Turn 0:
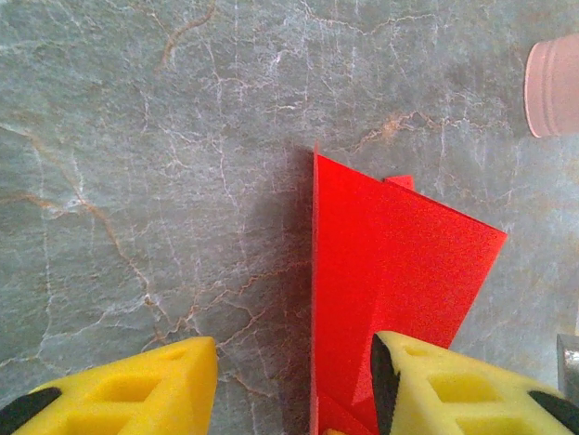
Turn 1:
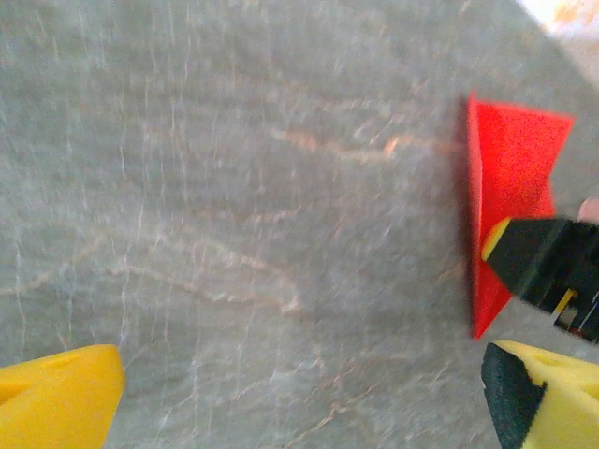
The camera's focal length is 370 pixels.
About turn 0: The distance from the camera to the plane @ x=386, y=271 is 6.7 in.
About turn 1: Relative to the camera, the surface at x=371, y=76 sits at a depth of 10.7 in.
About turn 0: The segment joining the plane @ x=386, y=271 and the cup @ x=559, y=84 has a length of 11.1 in.
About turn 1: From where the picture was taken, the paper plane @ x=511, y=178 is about 11.9 in away.
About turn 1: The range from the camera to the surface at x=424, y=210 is 11.1 in.
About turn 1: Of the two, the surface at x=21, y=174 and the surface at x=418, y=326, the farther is the surface at x=418, y=326.
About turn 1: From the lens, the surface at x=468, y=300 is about 11.6 in away.
